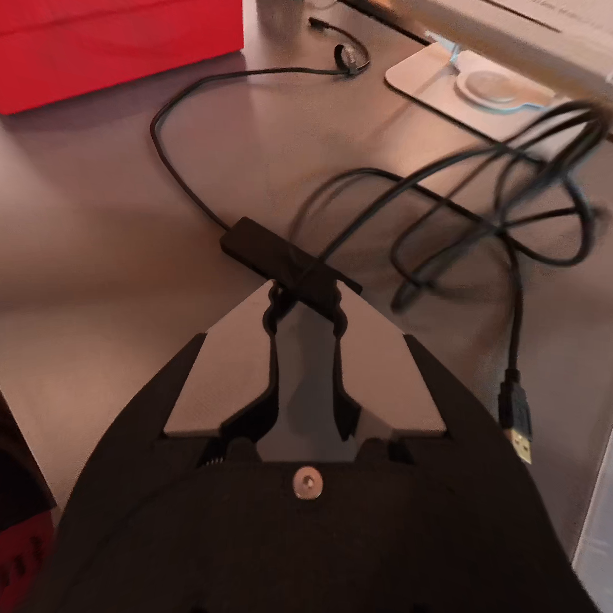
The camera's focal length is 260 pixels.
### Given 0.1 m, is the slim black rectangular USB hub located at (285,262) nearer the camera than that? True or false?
false

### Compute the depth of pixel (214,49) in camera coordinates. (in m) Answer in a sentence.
The range from the camera to pixel (214,49) is 0.302 m.

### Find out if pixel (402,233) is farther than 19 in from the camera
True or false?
false

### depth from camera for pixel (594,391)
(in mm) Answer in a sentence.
The distance between the lens and pixel (594,391) is 170 mm.

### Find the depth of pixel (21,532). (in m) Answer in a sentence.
The camera sees pixel (21,532) at a depth of 0.184 m.

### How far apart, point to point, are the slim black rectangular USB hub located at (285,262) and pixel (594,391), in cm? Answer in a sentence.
The distance separating the slim black rectangular USB hub located at (285,262) and pixel (594,391) is roughly 22.4 cm.

